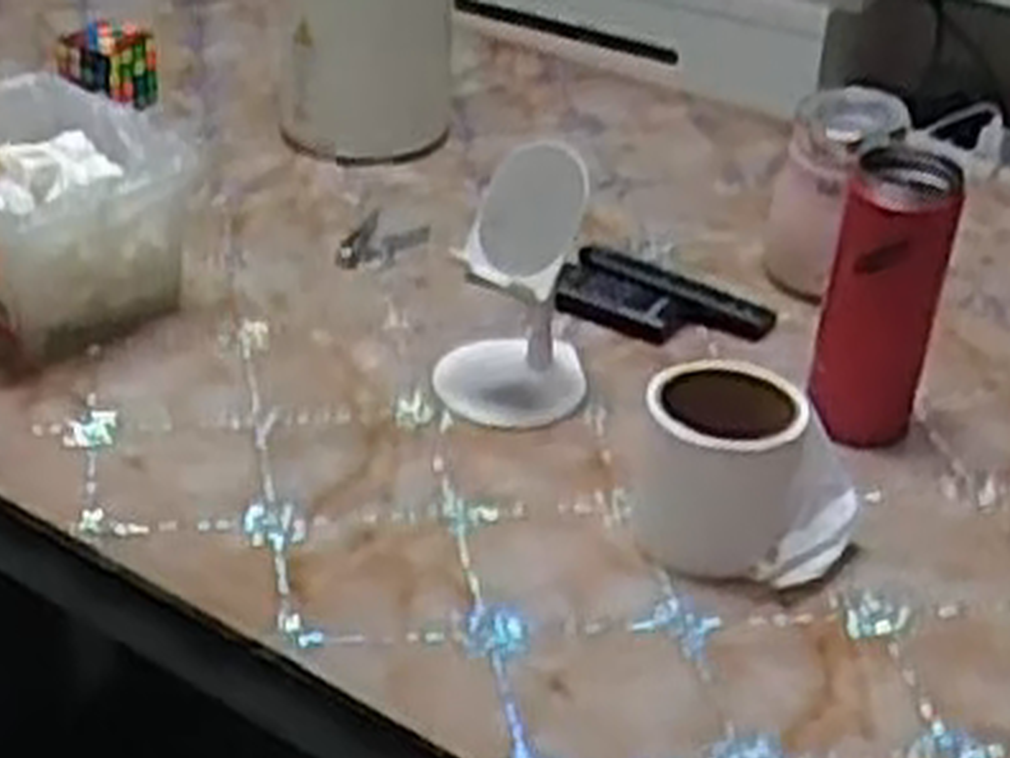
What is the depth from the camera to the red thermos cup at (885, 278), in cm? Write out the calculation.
Opposite edges: (919, 147), (845, 445)
Real size across the line of sight ≈ 19.4 cm
Size in pixels = √((919 − 845)² + (445 − 147)²) = 307 px
Focal length ≈ 1710 px
Depth = focal length × real size / size in pixels = 1710 × 19.4 / 307 = 108.1 cm
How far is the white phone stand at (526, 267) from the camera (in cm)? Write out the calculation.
Opposite edges: (526, 141), (520, 429)
Real size across the line of sight ≈ 18.7 cm
Size in pixels = √((526 − 520)² + (429 − 141)²) = 288 px
Depth = focal length × real size / size in pixels = 1710 × 18.7 / 288 = 111.0 cm
